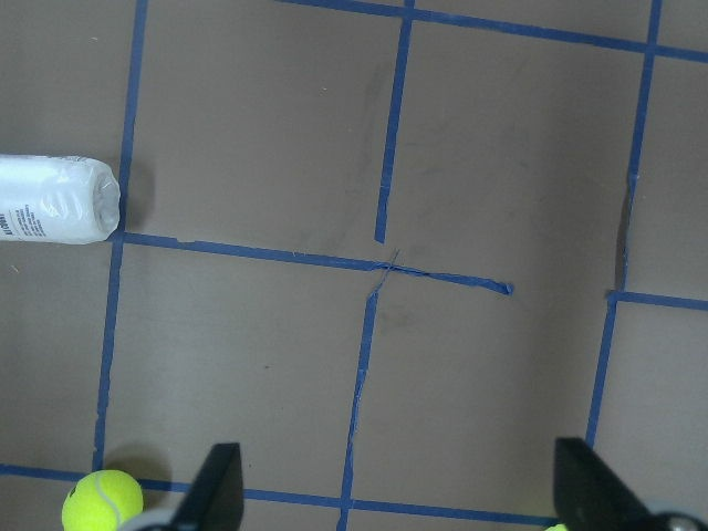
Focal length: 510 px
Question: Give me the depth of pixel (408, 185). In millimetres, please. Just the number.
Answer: 491

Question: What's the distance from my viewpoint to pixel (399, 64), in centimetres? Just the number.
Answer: 48.0

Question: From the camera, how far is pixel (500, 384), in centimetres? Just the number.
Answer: 51.3

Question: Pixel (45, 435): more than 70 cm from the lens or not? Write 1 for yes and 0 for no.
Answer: 0

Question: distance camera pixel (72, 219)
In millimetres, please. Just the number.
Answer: 414

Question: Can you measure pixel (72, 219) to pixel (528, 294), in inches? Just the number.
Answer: 16.3

